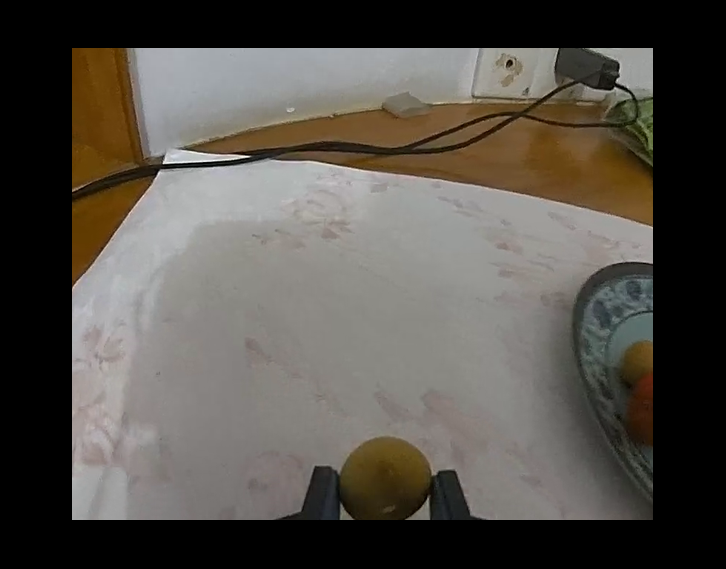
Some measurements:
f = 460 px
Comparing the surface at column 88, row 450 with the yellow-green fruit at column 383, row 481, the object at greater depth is the surface at column 88, row 450.
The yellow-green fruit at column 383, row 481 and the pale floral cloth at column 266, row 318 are 11.1 cm apart.
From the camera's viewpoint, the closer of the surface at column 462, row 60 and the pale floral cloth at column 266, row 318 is the pale floral cloth at column 266, row 318.
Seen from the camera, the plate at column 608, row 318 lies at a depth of 21.0 cm.
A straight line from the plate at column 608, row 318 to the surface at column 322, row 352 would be 14.6 cm long.
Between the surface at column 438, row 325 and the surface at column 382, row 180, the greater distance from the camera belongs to the surface at column 382, row 180.
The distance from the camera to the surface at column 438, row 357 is 19.1 cm.
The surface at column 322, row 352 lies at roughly 18.8 cm from the camera.
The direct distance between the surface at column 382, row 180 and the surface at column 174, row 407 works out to 20.4 cm.
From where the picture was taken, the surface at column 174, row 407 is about 16.1 cm away.
